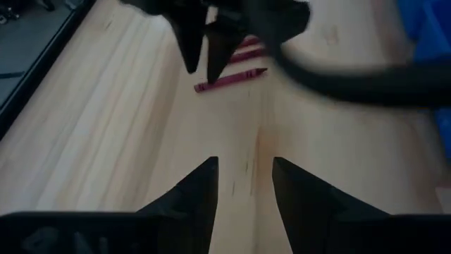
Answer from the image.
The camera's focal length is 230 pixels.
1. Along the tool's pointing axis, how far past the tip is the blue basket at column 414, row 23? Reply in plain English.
The axial distance from the jaws to the blue basket at column 414, row 23 is 15.8 cm.
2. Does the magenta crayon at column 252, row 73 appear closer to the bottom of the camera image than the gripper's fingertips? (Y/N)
N.
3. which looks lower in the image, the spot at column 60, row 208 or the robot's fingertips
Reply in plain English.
The spot at column 60, row 208 is lower in the image.
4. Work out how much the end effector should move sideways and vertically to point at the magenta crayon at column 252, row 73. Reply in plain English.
The end effector points straight at the magenta crayon at column 252, row 73 after shifting 2.1 cm to the right and 2.3 cm up.
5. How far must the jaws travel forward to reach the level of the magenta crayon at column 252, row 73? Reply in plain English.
The remaining forward travel before the fingers are even with the magenta crayon at column 252, row 73 is 18.9 cm.
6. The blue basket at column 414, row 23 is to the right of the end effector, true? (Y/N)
Y
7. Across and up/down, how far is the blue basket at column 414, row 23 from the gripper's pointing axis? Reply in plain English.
To center the blue basket at column 414, row 23 on the tool axis, the gripper moves 18.0 cm to the right and 7.8 cm up.
